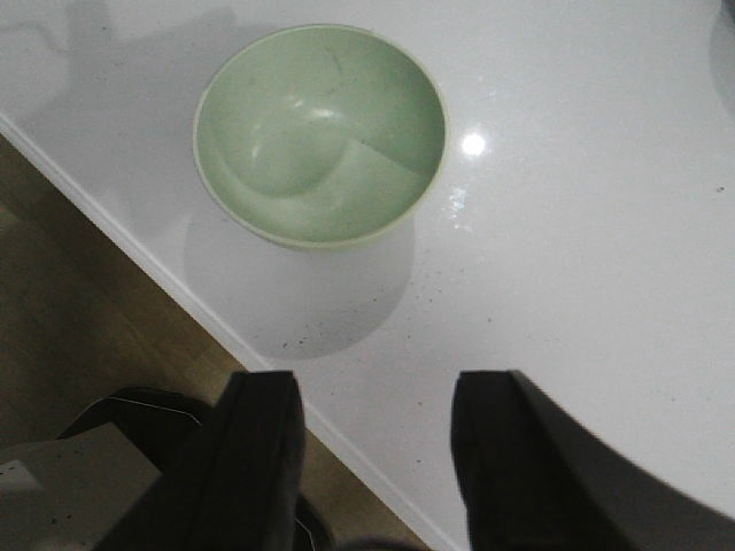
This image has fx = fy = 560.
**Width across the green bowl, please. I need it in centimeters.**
12.9 cm

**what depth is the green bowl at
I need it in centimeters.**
34.8 cm

